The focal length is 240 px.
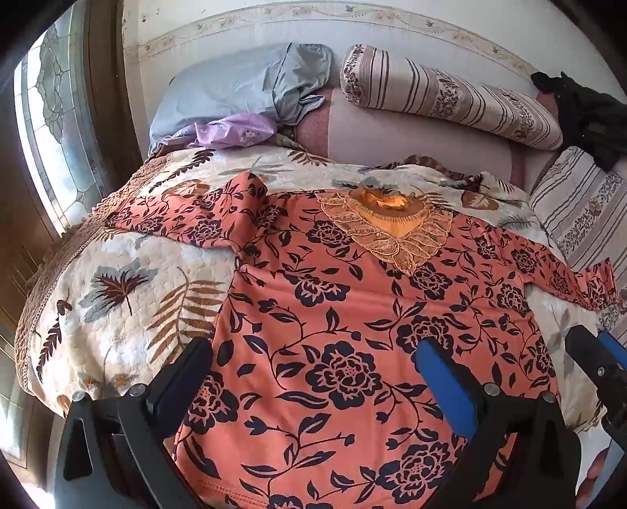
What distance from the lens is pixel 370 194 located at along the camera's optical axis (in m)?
0.463

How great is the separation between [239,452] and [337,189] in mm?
492

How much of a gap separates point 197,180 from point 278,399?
1.692 ft

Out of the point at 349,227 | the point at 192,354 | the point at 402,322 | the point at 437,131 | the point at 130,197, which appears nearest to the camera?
the point at 192,354

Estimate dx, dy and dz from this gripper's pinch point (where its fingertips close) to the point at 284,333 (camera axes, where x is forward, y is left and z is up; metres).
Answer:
(0.122, 0.030, -0.035)

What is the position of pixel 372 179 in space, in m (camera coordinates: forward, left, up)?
(0.536, -0.143, 0.215)

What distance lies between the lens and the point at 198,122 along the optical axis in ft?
1.853

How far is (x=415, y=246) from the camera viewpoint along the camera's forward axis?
0.376 meters

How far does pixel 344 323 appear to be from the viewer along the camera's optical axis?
25.7cm

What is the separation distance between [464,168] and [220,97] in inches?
30.50

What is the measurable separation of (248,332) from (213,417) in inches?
4.00

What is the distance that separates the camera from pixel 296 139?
63.7 centimetres

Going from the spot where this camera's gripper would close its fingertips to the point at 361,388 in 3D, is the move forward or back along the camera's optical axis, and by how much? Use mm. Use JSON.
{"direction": "forward", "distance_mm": 83}

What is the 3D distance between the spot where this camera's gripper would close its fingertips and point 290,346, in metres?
0.125

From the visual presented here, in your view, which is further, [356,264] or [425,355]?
[356,264]

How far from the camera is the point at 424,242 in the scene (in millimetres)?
385

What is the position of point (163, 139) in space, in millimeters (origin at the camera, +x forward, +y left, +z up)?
(578, 473, 412)

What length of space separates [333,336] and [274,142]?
0.579 meters

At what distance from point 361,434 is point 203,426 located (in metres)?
0.148

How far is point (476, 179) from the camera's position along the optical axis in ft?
1.727

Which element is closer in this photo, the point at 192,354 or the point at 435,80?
the point at 192,354

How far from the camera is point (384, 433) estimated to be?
181 mm

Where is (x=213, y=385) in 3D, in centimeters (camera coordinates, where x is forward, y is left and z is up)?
(20.4, 9.8, -11.5)

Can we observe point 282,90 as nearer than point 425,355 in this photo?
No

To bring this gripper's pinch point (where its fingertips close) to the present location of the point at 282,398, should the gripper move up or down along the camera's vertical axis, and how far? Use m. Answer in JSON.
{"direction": "down", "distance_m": 0.088}

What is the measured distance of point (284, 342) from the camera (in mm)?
246

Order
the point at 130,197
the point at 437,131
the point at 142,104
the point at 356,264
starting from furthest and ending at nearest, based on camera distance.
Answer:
the point at 142,104, the point at 437,131, the point at 130,197, the point at 356,264
